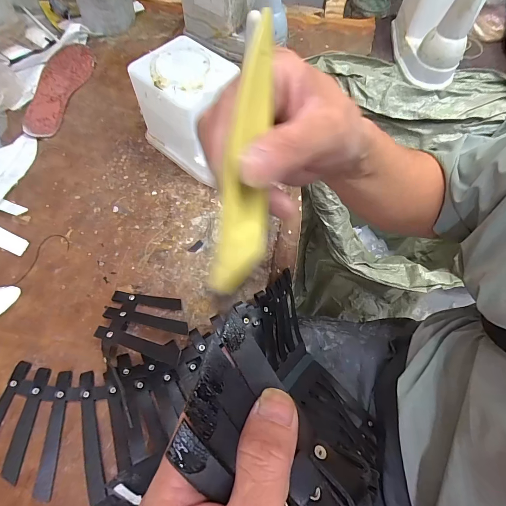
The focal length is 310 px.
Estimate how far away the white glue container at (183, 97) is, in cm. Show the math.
Opposite edges: (187, 36), (187, 173)
Physical span ≈ 19.1 cm
Apparent span = 173 - 36 = 137 px
Distance from the camera = focal length × physical span / apparent span = 310 × 19.1 / 137 = 43.2 cm
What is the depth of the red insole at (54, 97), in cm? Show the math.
Opposite edges: (83, 45), (28, 135)
Physical span ≈ 18.0 cm
Apparent span = √((83 - 28)² + (135 - 45)²) = 105 px
Distance from the camera = focal length × physical span / apparent span = 310 × 18.0 / 105 = 53.1 cm
